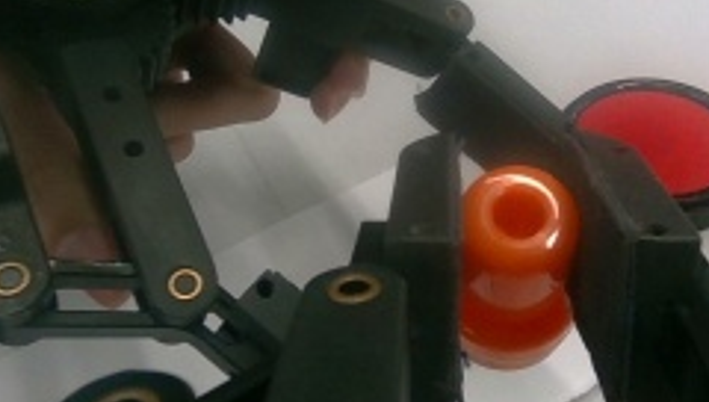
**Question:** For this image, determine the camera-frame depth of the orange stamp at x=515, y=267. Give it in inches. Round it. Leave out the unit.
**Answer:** 3

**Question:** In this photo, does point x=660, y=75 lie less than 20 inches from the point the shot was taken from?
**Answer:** yep

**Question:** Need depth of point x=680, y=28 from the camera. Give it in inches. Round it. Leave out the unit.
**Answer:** 11

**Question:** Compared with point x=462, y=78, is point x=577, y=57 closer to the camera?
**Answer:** nope

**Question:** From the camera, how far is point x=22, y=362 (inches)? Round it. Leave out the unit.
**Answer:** 8

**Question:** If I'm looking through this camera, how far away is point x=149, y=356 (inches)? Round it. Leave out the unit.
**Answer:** 8

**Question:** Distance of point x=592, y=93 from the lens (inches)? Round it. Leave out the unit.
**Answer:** 9

